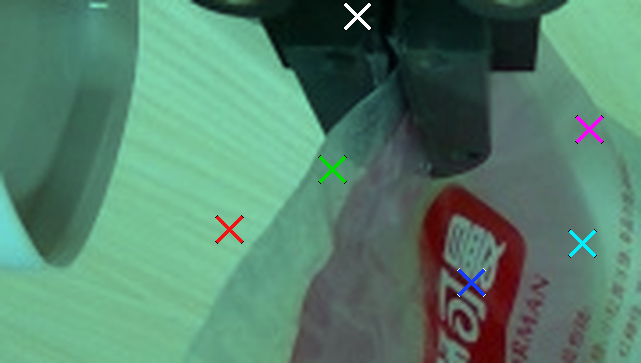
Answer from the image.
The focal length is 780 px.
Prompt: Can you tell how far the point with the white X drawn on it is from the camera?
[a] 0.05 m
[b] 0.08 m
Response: [b] 0.08 m

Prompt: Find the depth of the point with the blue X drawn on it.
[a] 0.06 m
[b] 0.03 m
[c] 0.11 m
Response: [c] 0.11 m

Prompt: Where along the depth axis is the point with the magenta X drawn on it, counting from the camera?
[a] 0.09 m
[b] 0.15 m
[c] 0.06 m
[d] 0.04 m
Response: [b] 0.15 m

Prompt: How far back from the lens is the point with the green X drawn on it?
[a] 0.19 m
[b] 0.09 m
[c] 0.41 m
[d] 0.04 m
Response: [b] 0.09 m

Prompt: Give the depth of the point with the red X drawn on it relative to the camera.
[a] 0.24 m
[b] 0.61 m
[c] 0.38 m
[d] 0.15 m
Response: [c] 0.38 m

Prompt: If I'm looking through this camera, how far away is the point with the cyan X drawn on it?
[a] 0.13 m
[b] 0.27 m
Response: [a] 0.13 m

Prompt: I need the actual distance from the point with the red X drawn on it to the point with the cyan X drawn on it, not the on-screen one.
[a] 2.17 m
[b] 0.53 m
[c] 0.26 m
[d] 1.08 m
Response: [c] 0.26 m

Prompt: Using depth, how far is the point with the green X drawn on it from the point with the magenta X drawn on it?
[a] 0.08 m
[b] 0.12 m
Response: [a] 0.08 m

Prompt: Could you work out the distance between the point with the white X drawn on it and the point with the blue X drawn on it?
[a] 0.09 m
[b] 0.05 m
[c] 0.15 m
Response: [b] 0.05 m

